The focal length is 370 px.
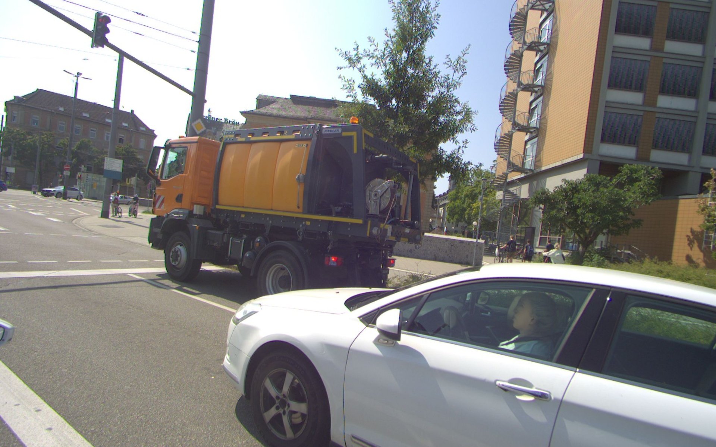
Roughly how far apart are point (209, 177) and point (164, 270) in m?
2.52

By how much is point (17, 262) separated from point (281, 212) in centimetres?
579

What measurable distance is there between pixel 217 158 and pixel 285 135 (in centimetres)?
260

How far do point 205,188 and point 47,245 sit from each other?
20.0ft

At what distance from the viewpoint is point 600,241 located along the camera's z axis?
28.4m

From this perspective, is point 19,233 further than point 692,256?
No

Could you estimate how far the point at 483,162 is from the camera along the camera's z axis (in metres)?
7.38

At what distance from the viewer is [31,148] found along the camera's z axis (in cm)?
6314

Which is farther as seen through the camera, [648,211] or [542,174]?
[542,174]

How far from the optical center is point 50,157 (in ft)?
221

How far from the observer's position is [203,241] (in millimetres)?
7396

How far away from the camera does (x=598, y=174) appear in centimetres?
2503

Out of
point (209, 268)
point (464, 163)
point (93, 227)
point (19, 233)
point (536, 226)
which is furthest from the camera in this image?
point (536, 226)

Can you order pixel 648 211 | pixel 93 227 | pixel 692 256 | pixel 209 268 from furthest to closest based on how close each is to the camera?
pixel 648 211
pixel 692 256
pixel 93 227
pixel 209 268

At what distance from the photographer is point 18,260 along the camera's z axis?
7674 millimetres

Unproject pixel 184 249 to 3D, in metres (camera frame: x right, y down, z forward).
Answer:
(-3.67, 0.32, 7.70)

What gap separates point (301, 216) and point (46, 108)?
93207mm

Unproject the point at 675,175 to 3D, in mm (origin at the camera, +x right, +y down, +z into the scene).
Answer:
(22092, -3887, 25696)

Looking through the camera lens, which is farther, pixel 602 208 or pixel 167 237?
pixel 602 208

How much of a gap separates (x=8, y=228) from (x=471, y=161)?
16048 millimetres

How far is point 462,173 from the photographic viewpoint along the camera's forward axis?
7.60 m

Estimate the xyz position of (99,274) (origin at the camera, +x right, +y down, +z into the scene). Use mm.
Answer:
(-5223, 787, 7377)

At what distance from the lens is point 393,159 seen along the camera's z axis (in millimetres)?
7017
